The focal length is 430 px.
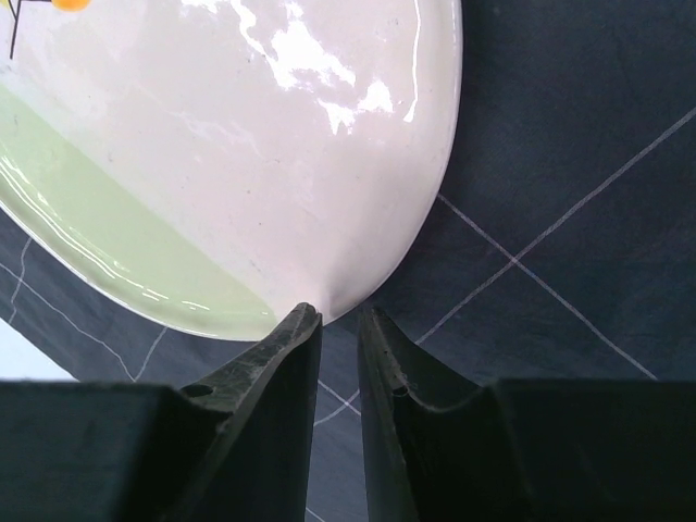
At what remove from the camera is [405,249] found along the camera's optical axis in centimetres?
13.6

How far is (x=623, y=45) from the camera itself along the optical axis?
0.108m

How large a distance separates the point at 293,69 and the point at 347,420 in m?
0.152

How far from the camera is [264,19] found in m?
0.123

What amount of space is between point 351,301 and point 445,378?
0.246 ft

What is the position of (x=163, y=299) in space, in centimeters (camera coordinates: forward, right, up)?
(18.5, -7.9, -1.8)

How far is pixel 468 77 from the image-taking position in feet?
0.404

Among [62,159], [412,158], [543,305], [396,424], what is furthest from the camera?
[62,159]

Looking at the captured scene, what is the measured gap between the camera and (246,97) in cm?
13.3

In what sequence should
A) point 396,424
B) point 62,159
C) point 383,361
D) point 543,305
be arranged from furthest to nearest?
1. point 62,159
2. point 543,305
3. point 383,361
4. point 396,424

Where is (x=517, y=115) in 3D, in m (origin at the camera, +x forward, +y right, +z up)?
(0.123, 0.050, 0.041)

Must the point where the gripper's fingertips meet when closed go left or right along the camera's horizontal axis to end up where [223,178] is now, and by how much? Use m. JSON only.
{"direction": "left", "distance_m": 0.040}

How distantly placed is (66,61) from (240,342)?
0.126 metres

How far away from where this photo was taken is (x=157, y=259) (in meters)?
0.176

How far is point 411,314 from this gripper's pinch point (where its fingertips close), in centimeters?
3.2

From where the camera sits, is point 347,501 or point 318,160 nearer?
point 318,160

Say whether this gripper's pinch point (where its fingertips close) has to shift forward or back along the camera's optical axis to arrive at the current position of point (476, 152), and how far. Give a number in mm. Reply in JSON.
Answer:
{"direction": "back", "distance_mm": 18}

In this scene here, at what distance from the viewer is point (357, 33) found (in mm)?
115

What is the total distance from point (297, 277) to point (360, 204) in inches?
1.57

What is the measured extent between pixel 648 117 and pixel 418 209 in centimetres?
6.5

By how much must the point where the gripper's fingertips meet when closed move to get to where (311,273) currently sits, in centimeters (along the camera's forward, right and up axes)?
(0.5, -1.0, 1.3)

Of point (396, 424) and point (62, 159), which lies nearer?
point (396, 424)

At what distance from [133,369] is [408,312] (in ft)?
0.546

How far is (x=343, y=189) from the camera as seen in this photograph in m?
0.135

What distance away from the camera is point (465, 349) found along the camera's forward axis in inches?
6.43

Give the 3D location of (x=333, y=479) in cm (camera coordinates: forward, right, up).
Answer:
(22.3, -0.7, -11.6)

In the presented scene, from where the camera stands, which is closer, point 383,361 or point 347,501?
point 383,361
